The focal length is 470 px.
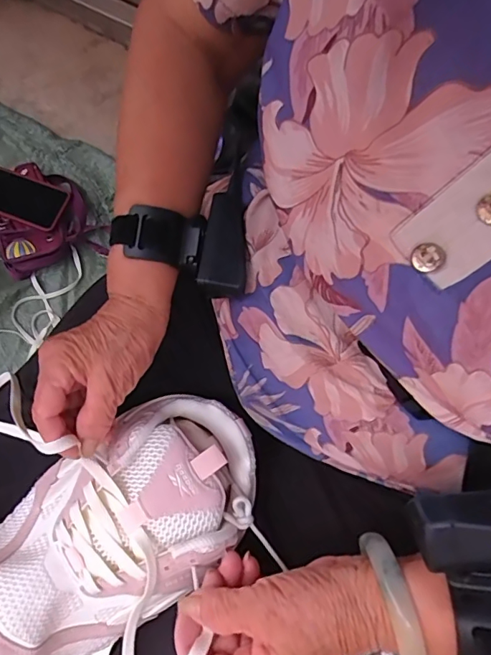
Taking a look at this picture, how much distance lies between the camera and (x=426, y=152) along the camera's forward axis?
0.209 metres

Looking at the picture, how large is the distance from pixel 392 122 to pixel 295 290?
0.128 meters

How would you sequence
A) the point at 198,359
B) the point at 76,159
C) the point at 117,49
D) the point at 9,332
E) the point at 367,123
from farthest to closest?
the point at 117,49 → the point at 76,159 → the point at 9,332 → the point at 198,359 → the point at 367,123

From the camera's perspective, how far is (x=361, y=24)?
19.6cm

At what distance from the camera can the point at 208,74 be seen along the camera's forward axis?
0.996 ft

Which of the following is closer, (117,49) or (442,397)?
(442,397)

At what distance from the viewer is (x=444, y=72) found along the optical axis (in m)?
0.197

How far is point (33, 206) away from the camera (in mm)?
740

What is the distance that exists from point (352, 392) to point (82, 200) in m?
0.623

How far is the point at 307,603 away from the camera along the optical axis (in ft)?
0.885

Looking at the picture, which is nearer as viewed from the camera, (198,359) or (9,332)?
(198,359)

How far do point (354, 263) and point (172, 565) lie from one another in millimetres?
221

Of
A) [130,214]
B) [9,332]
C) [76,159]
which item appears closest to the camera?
[130,214]

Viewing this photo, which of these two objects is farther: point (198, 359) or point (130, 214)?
point (198, 359)

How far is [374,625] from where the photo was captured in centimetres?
26.9

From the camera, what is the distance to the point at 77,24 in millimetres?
933

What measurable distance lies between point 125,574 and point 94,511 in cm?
4.4

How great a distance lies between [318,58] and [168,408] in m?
0.254

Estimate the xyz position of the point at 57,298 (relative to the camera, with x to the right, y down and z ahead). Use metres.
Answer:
(-0.319, -0.050, 0.739)

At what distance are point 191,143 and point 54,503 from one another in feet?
0.911

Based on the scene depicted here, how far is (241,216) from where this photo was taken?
0.343 meters

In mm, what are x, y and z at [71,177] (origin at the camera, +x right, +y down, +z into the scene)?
(-321, -273, 798)

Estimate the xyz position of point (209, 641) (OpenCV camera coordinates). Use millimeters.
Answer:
(-25, 184, 285)
